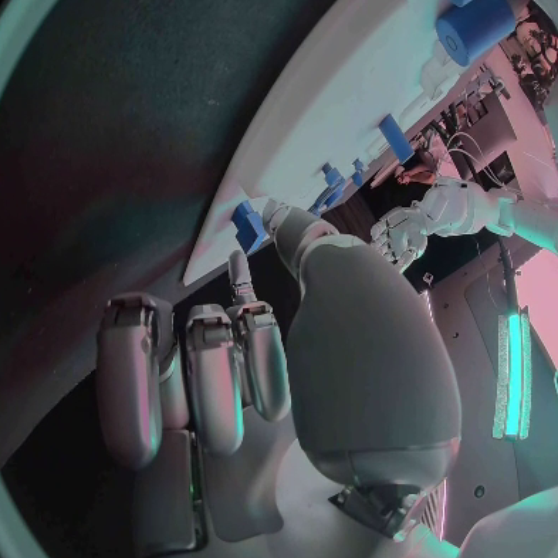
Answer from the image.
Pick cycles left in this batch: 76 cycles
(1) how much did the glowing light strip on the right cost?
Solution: Can't tell from a photo.
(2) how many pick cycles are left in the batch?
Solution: There are 76 cycles left in this batch.
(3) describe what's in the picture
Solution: A wrist-camera view of a grey robot hand reaching toward a small blue block on a white tabletop, with other blue parts on the table, a second robot hand and a teal light strip in view.
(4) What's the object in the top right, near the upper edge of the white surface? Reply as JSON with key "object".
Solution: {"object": "blue cylinder"}
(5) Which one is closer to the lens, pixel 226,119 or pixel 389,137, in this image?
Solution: Pixel 226,119 is closer to the camera.
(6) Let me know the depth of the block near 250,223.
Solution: Somewhere near 5.0 inches.
